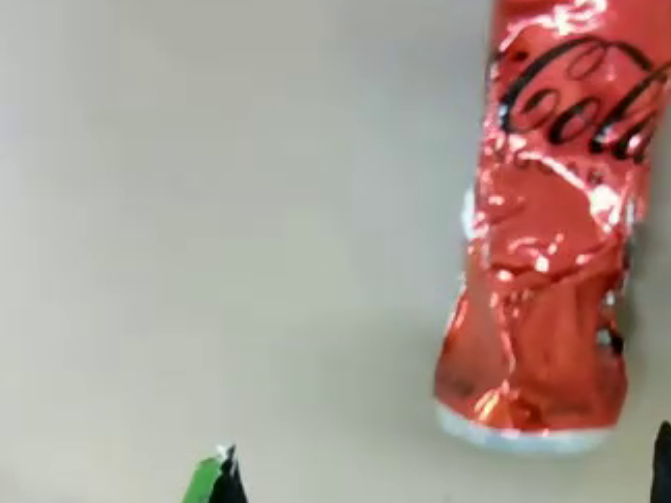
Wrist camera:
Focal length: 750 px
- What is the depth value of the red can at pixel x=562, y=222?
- It's about 17.2 cm away.
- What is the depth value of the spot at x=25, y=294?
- It's about 30.3 cm away.
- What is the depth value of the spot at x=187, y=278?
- It's about 26.7 cm away.
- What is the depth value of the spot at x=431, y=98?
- It's about 22.5 cm away.
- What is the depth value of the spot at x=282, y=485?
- It's about 26.0 cm away.
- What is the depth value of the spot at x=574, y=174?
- It's about 17.0 cm away.
